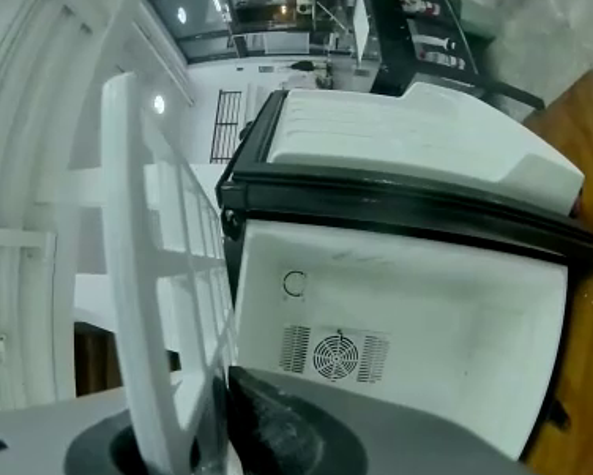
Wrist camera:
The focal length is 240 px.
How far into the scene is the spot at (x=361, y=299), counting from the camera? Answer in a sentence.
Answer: Its depth is about 17.4 in.
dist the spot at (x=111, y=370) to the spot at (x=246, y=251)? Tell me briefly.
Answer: 97.5 in or so.
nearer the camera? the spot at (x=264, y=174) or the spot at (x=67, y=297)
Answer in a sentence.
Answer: It's the spot at (x=264, y=174).
